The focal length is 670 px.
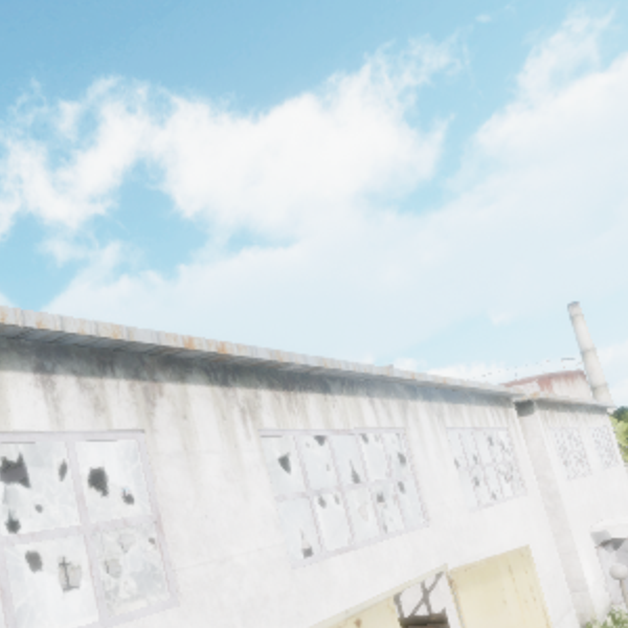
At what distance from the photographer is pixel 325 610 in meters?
9.49

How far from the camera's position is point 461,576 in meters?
13.8

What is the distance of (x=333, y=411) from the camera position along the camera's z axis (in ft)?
39.4

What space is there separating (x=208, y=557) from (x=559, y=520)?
766 inches

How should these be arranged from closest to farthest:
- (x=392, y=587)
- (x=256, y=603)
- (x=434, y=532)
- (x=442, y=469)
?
1. (x=256, y=603)
2. (x=392, y=587)
3. (x=434, y=532)
4. (x=442, y=469)

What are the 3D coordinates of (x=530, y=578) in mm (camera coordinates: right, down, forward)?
(4721, 5938, 15088)

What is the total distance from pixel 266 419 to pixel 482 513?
8965 mm

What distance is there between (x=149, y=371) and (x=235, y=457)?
1811mm

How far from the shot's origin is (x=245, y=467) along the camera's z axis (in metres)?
9.12

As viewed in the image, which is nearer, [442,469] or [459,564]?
[459,564]

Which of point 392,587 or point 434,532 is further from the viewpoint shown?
point 434,532

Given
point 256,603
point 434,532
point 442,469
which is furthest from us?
point 442,469

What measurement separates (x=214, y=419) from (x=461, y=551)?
27.6ft

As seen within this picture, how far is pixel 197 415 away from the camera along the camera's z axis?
863cm

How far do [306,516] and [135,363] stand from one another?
1896 cm

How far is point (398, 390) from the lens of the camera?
49.1ft

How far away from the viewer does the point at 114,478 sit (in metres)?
22.1

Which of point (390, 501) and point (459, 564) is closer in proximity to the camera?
point (459, 564)

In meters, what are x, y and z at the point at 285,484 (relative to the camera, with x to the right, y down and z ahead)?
(-1.15, 6.86, 26.20)

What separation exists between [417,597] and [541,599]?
29.1 feet

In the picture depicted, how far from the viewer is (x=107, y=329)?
7183 mm

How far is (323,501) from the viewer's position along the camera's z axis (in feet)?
83.0

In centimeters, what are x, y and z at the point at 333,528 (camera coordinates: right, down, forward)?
(74, 820, 2493)
